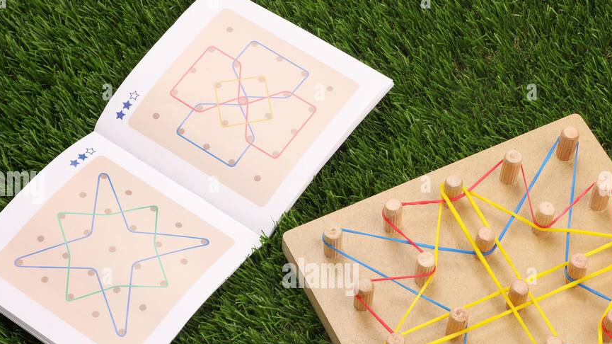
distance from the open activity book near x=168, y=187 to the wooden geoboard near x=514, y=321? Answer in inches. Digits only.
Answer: 9
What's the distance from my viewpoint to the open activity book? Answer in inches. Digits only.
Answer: 34
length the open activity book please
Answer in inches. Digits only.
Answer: 10
